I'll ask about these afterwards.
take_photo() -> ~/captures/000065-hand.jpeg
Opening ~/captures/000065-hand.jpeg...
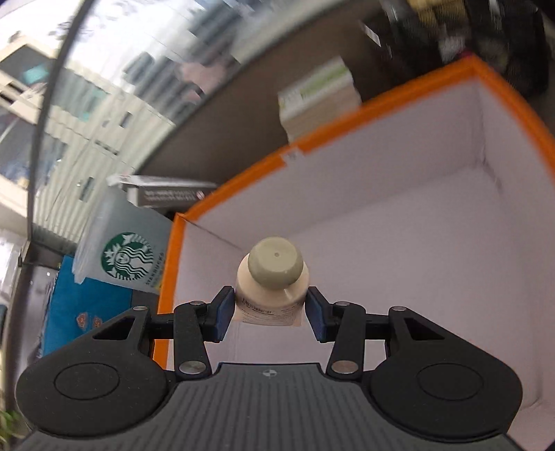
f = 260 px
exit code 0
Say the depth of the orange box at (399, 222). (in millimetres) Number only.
198
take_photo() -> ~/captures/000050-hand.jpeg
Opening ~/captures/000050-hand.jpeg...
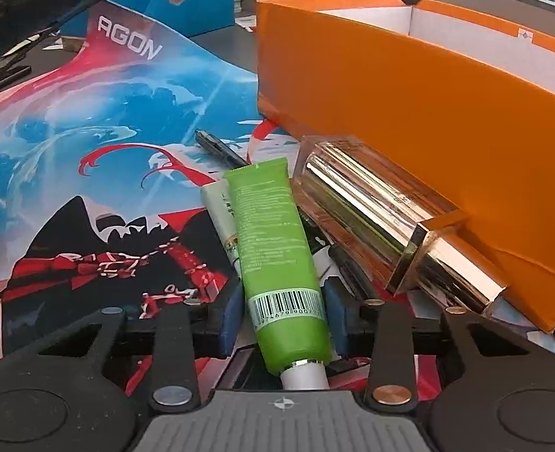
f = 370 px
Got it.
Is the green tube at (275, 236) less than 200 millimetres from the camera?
Yes
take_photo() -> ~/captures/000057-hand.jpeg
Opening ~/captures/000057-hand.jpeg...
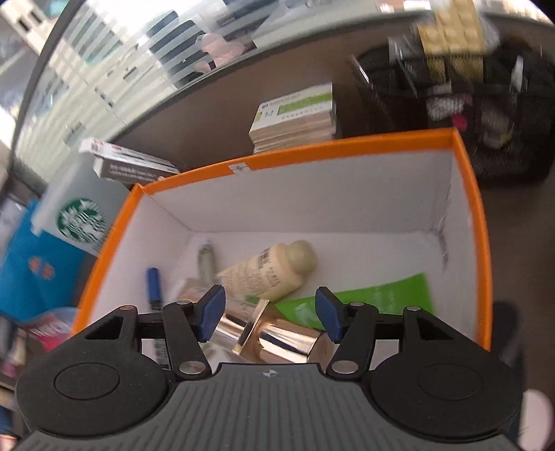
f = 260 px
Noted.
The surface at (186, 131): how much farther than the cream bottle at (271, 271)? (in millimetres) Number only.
145
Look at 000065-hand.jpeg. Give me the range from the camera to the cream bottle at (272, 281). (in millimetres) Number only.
110
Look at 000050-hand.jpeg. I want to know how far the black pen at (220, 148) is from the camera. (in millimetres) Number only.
254
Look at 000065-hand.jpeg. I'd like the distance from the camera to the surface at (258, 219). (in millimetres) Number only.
261
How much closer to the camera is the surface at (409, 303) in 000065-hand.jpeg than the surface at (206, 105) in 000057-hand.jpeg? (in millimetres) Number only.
127
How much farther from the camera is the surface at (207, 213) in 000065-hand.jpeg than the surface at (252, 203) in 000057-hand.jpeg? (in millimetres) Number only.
39
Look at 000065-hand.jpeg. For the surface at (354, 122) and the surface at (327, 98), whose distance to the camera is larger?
surface at (327, 98)
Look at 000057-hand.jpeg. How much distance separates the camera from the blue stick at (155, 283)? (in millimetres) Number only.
257
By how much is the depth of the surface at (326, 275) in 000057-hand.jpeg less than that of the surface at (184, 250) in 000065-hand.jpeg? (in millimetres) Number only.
37
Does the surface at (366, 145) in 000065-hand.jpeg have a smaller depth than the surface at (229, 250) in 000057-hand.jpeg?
Yes
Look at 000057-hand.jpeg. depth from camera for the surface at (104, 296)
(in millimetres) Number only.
215
